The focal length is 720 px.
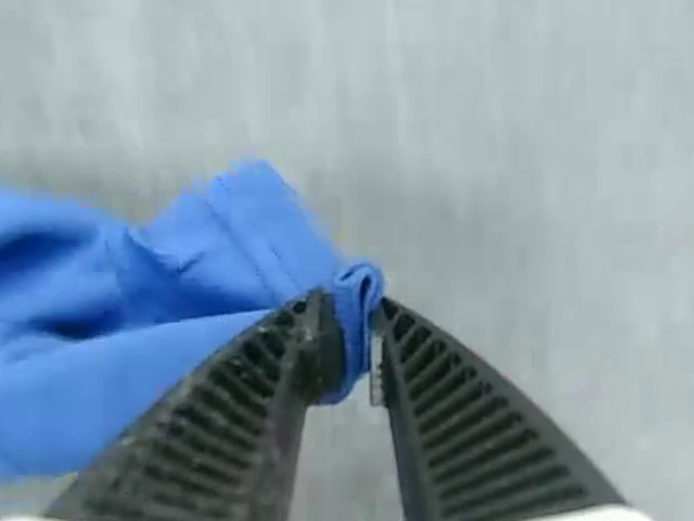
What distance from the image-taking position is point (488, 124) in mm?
384

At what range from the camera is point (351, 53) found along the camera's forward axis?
1.198 feet

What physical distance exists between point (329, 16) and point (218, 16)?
2.23 inches

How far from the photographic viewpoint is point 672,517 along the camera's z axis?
0.378m

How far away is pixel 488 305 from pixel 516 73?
0.134m

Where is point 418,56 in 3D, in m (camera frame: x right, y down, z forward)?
(0.038, -0.109, 0.377)

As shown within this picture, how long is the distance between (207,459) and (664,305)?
0.363m

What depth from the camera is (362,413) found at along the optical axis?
334mm

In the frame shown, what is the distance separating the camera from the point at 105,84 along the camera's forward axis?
0.323 metres

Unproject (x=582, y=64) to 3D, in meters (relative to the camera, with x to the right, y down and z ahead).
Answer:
(0.139, -0.116, 0.413)

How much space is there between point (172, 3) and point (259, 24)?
0.041 m

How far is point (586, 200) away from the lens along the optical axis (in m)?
0.396

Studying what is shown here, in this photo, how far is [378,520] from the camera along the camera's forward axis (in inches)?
12.94

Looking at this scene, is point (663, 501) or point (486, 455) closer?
point (486, 455)

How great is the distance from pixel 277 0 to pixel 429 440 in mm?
304

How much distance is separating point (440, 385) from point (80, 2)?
28.8 centimetres

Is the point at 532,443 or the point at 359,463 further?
the point at 359,463

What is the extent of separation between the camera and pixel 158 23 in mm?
336

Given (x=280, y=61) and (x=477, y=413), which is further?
(x=280, y=61)

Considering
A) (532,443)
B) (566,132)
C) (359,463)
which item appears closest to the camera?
(532,443)

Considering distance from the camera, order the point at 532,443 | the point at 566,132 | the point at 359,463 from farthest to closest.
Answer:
the point at 566,132 > the point at 359,463 > the point at 532,443

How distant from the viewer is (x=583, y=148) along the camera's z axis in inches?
15.82

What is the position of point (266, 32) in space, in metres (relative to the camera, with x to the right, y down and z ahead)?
(-0.040, -0.112, 0.352)
